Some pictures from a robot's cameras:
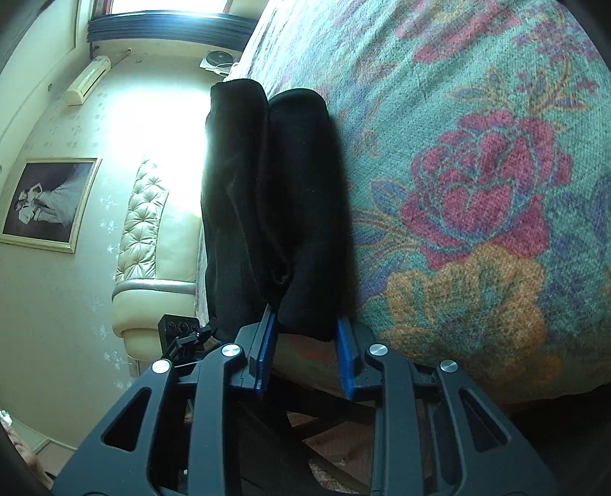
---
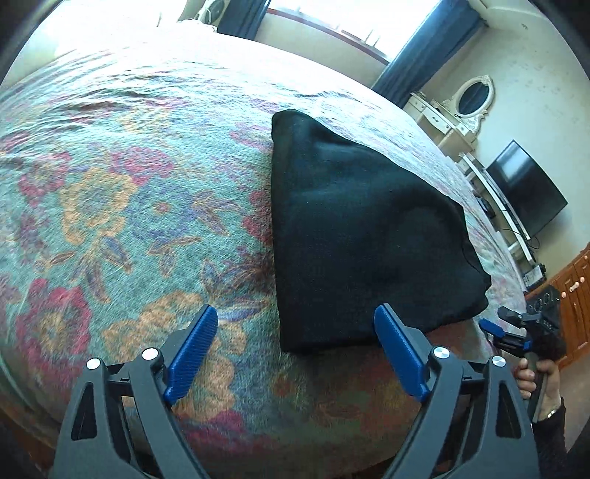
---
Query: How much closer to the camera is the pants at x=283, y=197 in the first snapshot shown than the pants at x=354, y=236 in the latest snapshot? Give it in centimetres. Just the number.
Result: 3.5
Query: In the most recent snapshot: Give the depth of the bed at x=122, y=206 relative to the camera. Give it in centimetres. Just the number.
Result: 13.6
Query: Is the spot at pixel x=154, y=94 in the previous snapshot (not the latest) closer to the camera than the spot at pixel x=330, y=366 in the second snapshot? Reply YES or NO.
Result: NO
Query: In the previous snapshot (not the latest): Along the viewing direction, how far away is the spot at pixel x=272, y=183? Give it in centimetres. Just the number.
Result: 12.2
